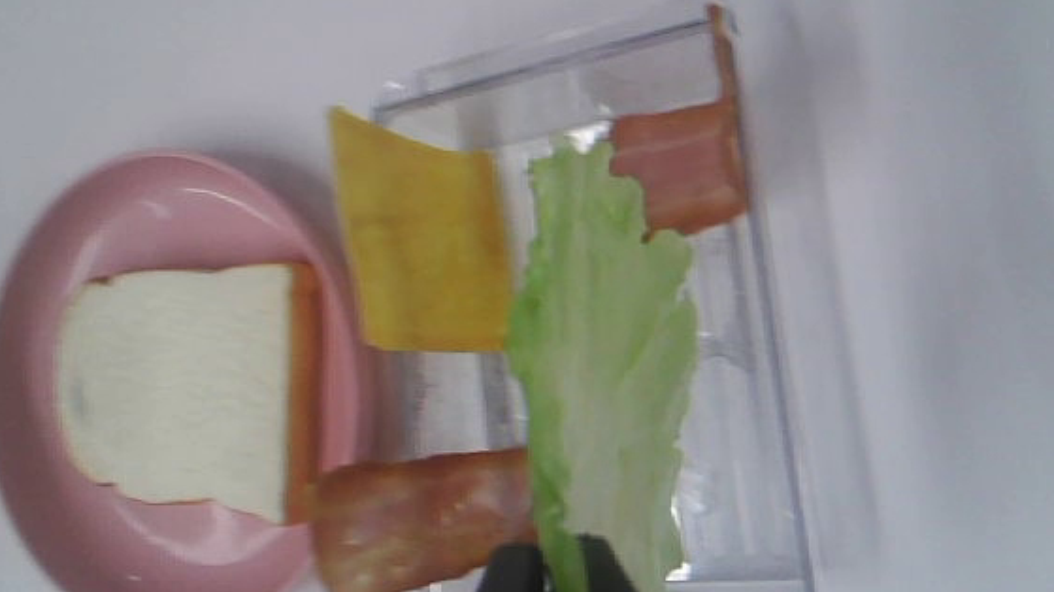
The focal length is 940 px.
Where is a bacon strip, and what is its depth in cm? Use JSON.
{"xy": [396, 526], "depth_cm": 30.8}
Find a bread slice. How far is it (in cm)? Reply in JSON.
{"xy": [183, 366], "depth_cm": 39.3}
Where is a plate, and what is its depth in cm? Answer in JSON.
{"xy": [166, 570], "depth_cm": 41.6}
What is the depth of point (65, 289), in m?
0.447
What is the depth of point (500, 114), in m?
0.363
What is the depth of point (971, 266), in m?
0.299
